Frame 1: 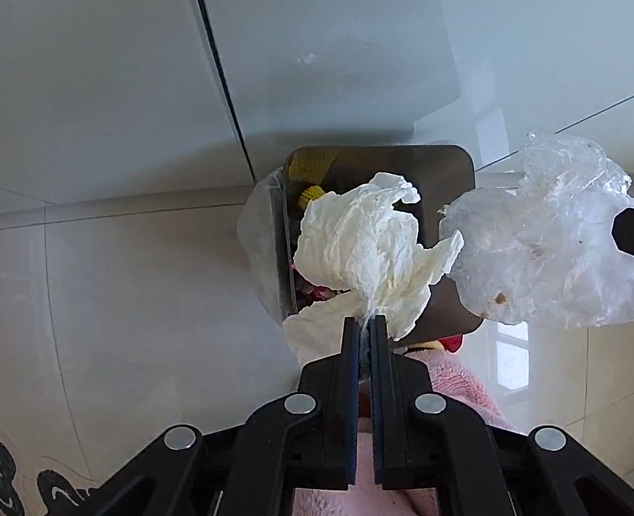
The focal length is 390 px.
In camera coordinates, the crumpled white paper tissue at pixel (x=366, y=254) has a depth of 0.13 m.
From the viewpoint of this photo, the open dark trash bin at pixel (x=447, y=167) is 0.37 m away.
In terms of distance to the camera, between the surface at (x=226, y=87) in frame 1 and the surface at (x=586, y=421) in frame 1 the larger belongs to the surface at (x=586, y=421) in frame 1.
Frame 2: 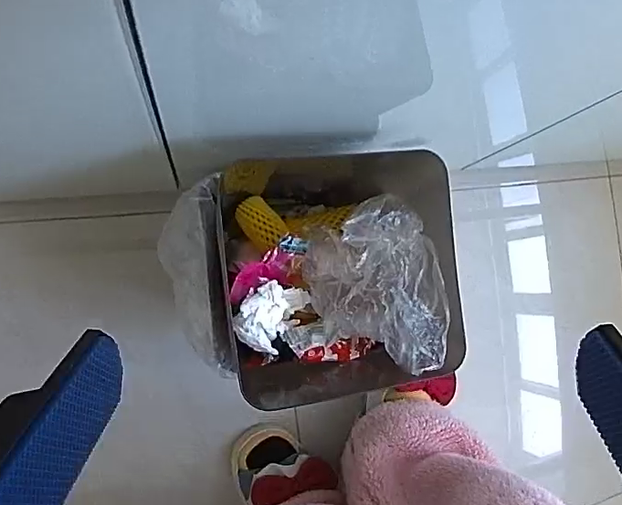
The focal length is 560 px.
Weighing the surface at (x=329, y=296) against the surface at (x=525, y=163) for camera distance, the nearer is the surface at (x=329, y=296).
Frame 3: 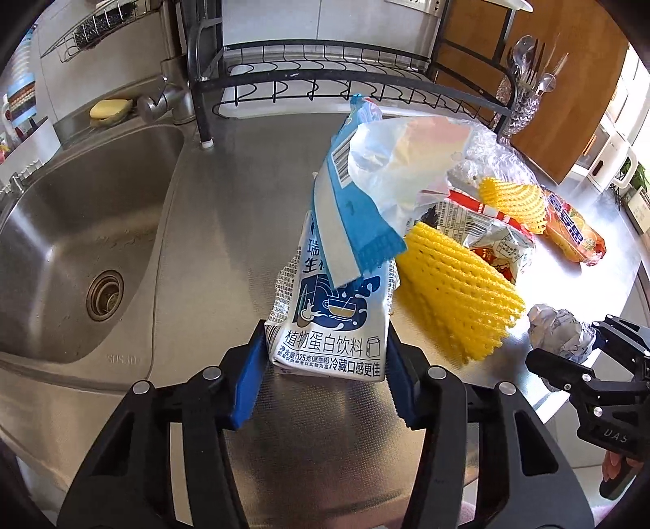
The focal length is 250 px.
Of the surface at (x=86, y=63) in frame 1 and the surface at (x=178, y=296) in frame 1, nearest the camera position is the surface at (x=86, y=63) in frame 1.
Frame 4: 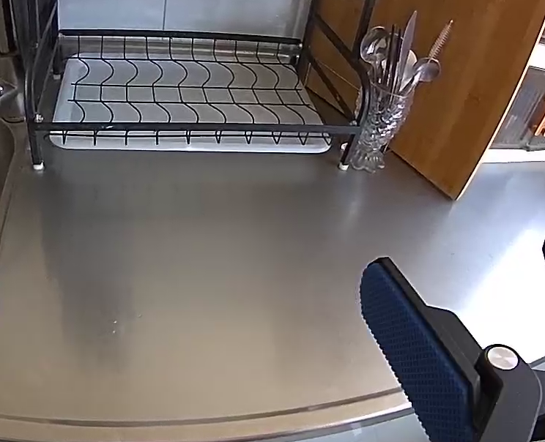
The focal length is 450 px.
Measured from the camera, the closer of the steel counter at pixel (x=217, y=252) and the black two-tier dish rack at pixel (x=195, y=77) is the steel counter.
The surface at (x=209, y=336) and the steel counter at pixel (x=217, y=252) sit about 0.10 m from each other.
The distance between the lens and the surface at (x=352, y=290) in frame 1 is 0.13 m.
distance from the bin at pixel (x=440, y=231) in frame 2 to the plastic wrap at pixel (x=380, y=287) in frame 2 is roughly 0.07 m
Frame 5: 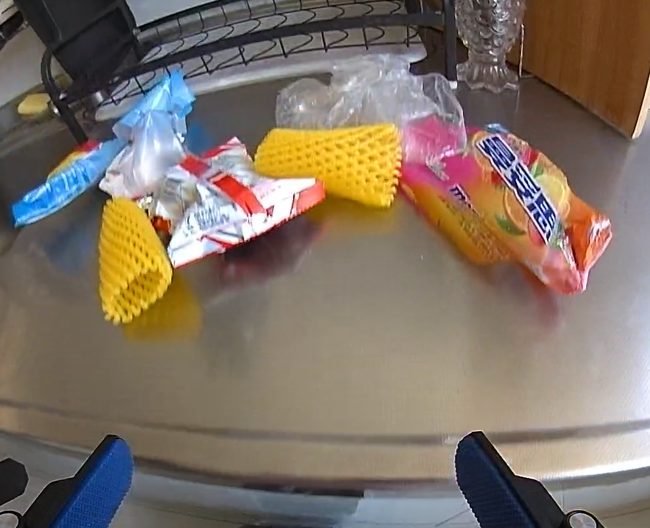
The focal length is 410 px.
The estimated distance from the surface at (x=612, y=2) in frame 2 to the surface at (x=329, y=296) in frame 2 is 0.33 m.
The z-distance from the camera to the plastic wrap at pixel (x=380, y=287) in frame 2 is 0.47 m.
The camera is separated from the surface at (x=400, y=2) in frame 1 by 0.16 m.
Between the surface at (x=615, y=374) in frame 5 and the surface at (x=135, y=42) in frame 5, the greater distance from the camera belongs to the surface at (x=135, y=42) in frame 5.
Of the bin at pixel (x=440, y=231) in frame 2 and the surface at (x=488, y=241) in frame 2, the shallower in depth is the bin at pixel (x=440, y=231) in frame 2.
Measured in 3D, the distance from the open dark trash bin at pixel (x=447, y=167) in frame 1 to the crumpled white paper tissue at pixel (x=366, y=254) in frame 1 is 0.29 m.
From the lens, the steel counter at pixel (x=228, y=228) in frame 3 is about 0.16 m away.
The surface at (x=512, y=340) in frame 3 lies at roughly 0.14 m from the camera.
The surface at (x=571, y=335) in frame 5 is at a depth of 0.17 m.
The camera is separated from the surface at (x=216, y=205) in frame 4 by 0.51 m.
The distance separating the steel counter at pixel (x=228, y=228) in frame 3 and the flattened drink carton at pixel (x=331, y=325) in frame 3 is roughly 0.11 m.
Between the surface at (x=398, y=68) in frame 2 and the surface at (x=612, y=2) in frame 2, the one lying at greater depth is the surface at (x=398, y=68) in frame 2.
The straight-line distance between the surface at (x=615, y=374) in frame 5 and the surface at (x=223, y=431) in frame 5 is 0.19 m.
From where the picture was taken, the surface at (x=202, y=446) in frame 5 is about 0.16 m away.
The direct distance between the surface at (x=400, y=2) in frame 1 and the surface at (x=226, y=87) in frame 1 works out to 0.14 m.
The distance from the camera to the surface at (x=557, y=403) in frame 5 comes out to 0.15 m.
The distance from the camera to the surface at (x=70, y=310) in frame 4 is 0.37 m.
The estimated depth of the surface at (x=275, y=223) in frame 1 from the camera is 0.41 m.
